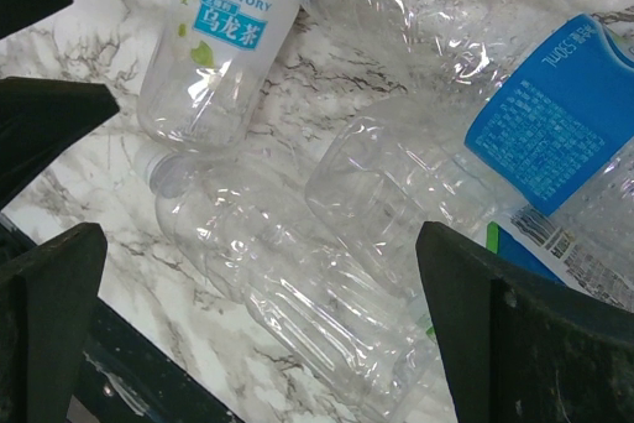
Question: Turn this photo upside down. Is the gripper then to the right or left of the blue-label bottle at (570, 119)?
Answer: Right.

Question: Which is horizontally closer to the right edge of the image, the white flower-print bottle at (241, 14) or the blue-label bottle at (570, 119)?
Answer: The blue-label bottle.

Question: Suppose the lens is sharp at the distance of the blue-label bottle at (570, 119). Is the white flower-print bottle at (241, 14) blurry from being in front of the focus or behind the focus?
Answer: Behind the focus.

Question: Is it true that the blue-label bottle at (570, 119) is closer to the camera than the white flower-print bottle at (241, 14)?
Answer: Yes.

